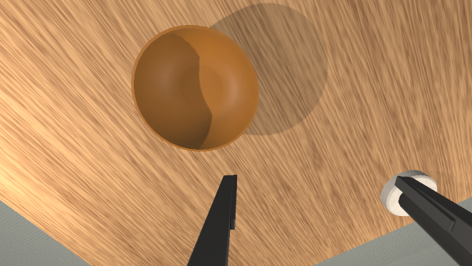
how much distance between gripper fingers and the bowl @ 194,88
About 23.7 centimetres straight-line.
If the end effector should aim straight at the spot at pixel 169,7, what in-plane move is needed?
Needs 13.1 centimetres left and 11.5 centimetres up to point at the spot at pixel 169,7.
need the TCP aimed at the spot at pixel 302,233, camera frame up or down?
Camera frame says down.
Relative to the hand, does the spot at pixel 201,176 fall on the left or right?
Left.
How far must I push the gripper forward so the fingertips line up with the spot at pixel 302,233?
23.5 centimetres more.
